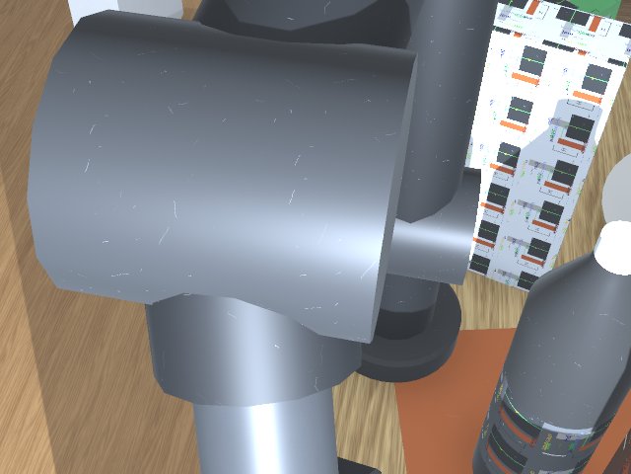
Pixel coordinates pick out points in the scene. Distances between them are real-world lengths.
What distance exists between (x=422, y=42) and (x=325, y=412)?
322 mm

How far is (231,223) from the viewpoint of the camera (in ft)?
0.807

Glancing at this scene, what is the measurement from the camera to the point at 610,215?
92.0cm

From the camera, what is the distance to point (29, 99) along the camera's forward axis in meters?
2.139

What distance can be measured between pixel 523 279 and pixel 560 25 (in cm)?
28.2

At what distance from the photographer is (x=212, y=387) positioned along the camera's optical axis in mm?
274

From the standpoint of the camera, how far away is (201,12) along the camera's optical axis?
0.961ft

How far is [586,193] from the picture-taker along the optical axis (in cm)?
96.6

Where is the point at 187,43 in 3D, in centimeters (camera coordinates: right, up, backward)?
(-4.0, 6.1, -26.2)

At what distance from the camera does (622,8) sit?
6.814ft

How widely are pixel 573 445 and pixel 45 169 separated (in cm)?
48.4

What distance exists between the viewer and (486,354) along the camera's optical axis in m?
0.818

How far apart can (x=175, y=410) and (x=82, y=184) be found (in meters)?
1.365

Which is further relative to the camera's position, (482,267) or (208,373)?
(482,267)

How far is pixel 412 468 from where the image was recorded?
738 mm

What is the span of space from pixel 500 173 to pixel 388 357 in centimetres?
20.0

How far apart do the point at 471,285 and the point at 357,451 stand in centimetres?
22.8

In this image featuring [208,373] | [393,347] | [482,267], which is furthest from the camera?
[482,267]

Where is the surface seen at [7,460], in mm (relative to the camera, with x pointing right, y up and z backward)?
(-550, -399, -1487)

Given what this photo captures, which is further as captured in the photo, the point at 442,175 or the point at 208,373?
the point at 442,175

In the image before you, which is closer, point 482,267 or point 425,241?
point 425,241

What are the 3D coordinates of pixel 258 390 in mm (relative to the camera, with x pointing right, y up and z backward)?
(-19, -50, -272)

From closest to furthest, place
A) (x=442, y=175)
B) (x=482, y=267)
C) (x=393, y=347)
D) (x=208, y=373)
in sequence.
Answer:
(x=208, y=373) → (x=442, y=175) → (x=393, y=347) → (x=482, y=267)
